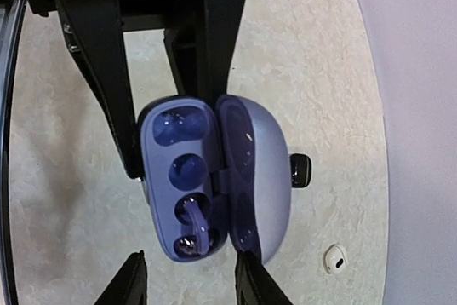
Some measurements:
What forward distance along the tool axis separates the fingertips from the case at 179,169 in m? Reply in plain English. 0.018 m more.
Looking at the image, how far left or right of the fingertips is the earbud at 199,230 in m? Reply in plain English. 0.003 m right.
Please give the horizontal and the vertical move that line up the jaws with the case at 179,169. [m] Reply in plain English. About 0.004 m left and 0.030 m up.
How far is the earbud at 199,230 displaced vertically from the end effector's aim, in the end effector frame in m? Reply in plain English. Roughly 0.013 m up.
